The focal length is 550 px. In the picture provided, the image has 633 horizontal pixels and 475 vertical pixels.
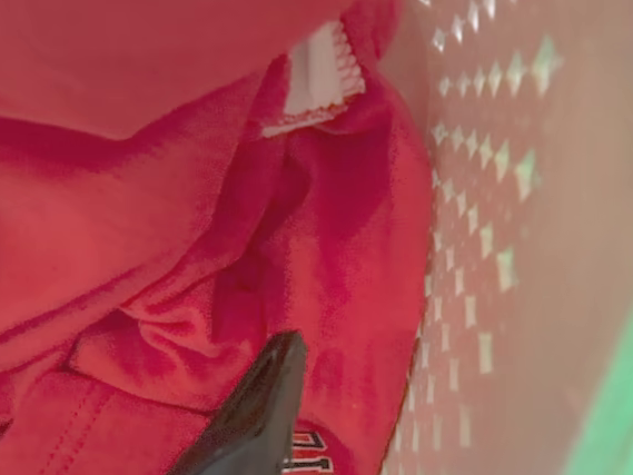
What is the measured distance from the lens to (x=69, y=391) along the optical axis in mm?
142

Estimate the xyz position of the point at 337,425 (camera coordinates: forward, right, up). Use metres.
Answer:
(0.140, 0.006, -0.049)

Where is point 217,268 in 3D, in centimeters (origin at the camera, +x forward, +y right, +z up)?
(13.7, -2.3, -0.8)

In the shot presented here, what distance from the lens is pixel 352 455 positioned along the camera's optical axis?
5.59 inches

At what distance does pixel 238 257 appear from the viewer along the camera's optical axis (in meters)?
0.14

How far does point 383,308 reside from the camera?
13.6 cm

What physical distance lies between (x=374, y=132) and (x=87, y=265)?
0.07 metres

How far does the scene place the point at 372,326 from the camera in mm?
137

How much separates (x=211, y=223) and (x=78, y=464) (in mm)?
67

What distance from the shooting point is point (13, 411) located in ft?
0.48

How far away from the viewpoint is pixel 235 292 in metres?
0.14

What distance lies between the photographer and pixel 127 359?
142 millimetres

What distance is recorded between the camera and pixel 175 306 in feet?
0.44

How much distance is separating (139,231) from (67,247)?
0.050 ft

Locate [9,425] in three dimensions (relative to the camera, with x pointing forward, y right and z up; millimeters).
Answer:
(154, -79, -49)
